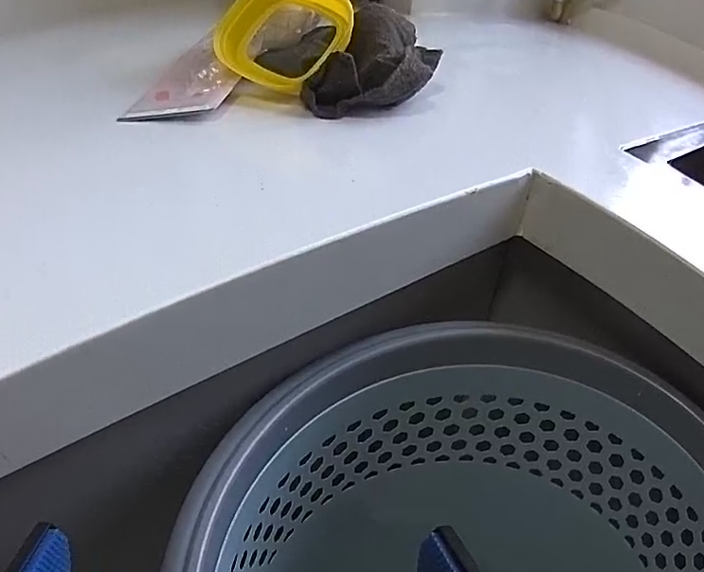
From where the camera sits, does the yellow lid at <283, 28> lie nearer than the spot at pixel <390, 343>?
no
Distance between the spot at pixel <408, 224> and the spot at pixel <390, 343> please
roughly 0.056 m
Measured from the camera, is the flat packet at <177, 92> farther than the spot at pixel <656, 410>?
yes
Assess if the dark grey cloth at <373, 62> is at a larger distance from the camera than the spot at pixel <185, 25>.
no
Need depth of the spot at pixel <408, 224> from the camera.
Around 0.222 m.
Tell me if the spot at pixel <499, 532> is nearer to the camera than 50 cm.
yes
